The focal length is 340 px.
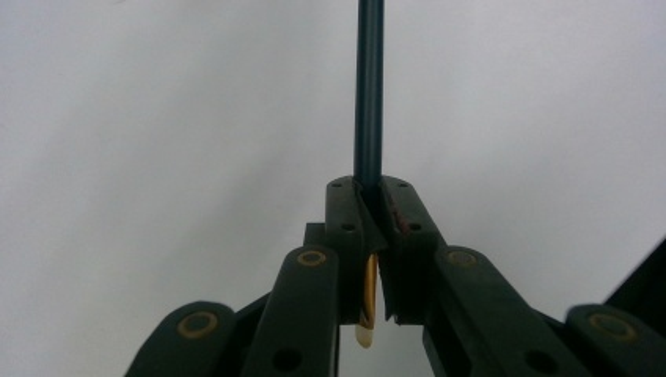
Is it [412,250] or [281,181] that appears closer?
[412,250]

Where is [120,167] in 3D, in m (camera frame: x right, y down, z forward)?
(-0.105, -0.011, 0.167)

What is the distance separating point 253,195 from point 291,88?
56 mm

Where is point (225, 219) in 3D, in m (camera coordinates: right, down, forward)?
(-0.055, 0.015, 0.172)

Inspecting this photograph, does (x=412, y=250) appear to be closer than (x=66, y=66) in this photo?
Yes

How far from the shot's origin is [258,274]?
177 millimetres

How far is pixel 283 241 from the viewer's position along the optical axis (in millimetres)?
175

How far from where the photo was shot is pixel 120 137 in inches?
6.49

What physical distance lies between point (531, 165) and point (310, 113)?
0.377ft

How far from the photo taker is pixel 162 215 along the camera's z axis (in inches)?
6.73

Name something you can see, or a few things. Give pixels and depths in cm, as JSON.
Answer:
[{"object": "thin dark stick-like handle", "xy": [369, 87], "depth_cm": 8.6}]

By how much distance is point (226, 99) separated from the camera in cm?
16.4

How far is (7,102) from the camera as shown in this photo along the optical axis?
16.1 cm

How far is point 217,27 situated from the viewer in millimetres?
159

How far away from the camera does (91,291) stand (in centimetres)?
17.6

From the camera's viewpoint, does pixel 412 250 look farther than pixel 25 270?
No

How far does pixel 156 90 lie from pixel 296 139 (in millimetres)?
70

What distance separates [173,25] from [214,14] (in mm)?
20
